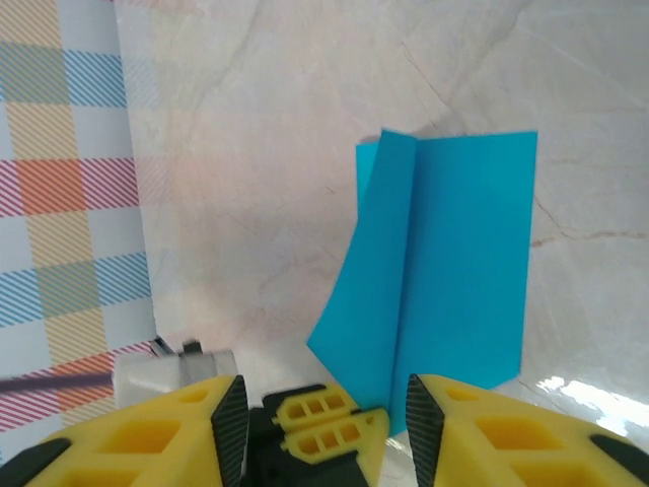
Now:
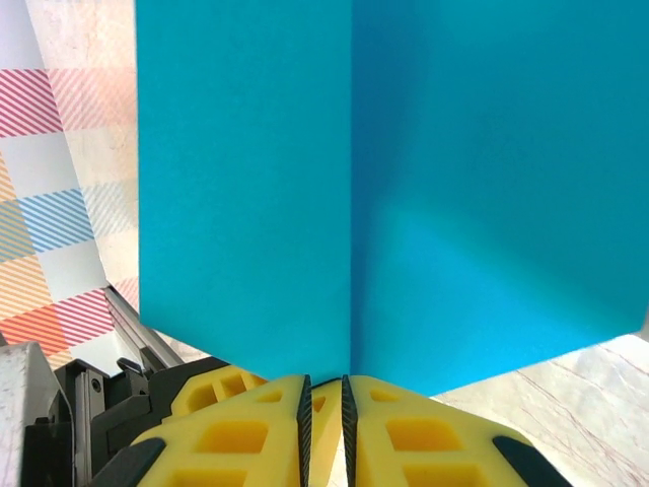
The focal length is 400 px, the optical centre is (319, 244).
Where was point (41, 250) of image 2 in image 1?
[105, 303]
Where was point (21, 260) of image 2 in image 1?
[89, 311]
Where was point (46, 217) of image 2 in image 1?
[113, 276]
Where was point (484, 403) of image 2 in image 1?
hidden
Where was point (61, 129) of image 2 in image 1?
[137, 204]
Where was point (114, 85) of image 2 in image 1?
[195, 180]
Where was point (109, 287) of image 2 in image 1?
[156, 340]
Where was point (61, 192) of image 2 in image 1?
[128, 255]
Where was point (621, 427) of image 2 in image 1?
hidden
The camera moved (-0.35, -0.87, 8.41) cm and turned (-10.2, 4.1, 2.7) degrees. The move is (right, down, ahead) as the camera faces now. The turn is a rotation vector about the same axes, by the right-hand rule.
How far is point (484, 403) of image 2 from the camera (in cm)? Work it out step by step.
Same point in image 1: hidden, so can't triangulate
Depth ≈ 13.0 cm
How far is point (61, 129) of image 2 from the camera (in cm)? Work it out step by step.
Same point in image 1: (137, 204)
Lens distortion: small
With the camera's turn undone = (137, 204) rotated by (10.2, -4.1, -2.7) degrees = (91, 137)
Disparity in x = 91 - 61 = 30 px
Pixels from centre = 91 - 319 = -228 px
Depth = (focal length * move right - pixels from centre * move ahead) / disparity = (400 * (-0.35) - (-228) * 8.41) / 30 = (-140 - (-1917.48)) / 30 = 1777.48 / 30 = 59.2 cm
